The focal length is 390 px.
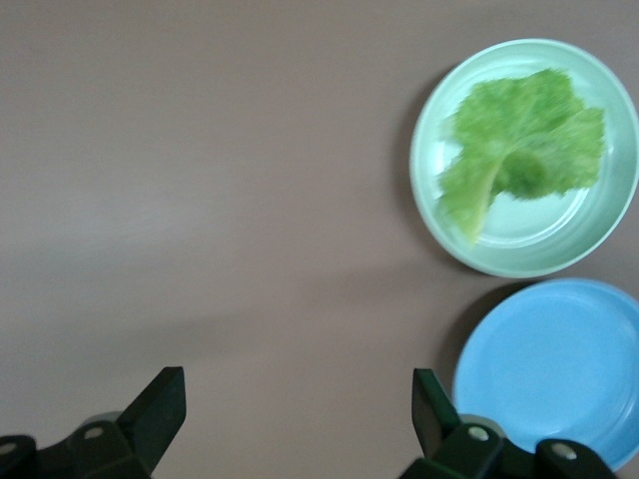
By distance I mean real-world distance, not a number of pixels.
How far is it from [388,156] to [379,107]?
0.142ft

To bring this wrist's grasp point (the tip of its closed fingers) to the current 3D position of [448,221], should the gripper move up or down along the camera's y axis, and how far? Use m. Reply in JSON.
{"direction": "up", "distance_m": 0.082}

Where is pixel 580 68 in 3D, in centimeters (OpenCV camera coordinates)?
(21.7, -14.8, 32.3)

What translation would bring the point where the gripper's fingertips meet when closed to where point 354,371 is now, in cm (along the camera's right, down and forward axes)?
(4.1, 5.8, 19.9)

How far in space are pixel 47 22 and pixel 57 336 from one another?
0.27m

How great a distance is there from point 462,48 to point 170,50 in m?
0.25

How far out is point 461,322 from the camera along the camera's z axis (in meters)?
0.36

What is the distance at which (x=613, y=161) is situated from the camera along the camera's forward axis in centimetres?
33.7

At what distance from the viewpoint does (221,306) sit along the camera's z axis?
0.35 m

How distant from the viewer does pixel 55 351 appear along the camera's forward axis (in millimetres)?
348

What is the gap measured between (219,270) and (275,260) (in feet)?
0.17

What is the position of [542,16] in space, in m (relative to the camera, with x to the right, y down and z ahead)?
(0.194, -0.201, 0.339)

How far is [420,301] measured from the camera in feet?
1.18

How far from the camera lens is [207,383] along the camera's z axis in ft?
1.18

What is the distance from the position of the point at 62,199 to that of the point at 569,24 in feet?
1.55

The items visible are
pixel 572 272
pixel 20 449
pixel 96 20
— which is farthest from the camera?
pixel 572 272

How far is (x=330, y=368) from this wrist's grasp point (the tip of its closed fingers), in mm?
206

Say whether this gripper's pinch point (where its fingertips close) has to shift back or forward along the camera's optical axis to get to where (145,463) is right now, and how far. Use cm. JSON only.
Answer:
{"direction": "back", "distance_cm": 4.6}

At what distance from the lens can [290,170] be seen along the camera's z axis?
0.34 m

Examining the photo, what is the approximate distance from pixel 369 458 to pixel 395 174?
0.896 ft

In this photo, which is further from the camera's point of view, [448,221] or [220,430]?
[220,430]

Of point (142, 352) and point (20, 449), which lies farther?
point (142, 352)

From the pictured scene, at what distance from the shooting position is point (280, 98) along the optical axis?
13.23 inches

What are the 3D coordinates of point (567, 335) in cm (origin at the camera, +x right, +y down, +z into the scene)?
(23.0, 8.7, 36.1)

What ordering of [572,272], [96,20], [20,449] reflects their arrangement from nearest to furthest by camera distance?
[20,449]
[96,20]
[572,272]

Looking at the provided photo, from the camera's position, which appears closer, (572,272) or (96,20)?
(96,20)

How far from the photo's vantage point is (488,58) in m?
0.32
